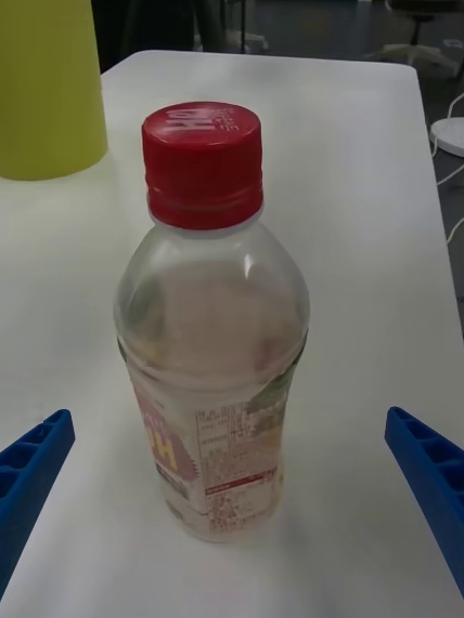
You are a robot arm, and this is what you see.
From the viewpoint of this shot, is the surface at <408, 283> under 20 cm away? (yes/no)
no

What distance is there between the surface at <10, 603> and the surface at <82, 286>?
23.7 cm

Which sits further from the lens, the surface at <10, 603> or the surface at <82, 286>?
the surface at <82, 286>

